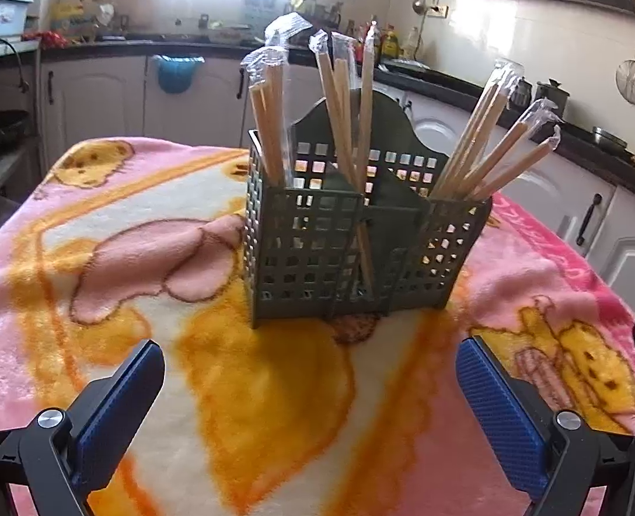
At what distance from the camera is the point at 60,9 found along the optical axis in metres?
1.053

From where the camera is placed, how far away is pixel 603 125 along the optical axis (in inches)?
36.95

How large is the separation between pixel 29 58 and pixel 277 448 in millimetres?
1414

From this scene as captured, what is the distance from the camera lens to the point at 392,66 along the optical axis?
1260 millimetres

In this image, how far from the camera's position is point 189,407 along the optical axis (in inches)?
7.34

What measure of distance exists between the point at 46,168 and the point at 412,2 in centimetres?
204.1

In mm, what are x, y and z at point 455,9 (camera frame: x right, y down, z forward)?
(724, -1263, 1424)

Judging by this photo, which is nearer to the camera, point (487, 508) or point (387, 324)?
point (487, 508)

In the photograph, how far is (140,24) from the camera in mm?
1350

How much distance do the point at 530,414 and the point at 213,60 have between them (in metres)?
1.432

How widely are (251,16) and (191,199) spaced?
1696 millimetres

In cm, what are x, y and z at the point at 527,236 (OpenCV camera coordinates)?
(34.0, -3.3, 51.0)

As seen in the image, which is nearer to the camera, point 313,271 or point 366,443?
point 366,443

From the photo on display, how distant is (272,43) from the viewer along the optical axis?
136mm

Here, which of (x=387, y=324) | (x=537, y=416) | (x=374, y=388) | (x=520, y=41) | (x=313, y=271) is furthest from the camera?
(x=520, y=41)

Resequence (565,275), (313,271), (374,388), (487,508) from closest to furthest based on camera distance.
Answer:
(487,508) < (374,388) < (313,271) < (565,275)

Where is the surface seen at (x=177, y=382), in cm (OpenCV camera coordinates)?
(-8.5, 7.6, 19.9)

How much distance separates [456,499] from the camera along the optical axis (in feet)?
0.521

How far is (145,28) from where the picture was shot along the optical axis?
4.528 feet

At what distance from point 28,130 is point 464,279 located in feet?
4.422

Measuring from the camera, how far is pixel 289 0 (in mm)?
1597

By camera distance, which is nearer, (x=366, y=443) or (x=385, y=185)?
(x=366, y=443)

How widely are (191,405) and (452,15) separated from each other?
6.543 ft
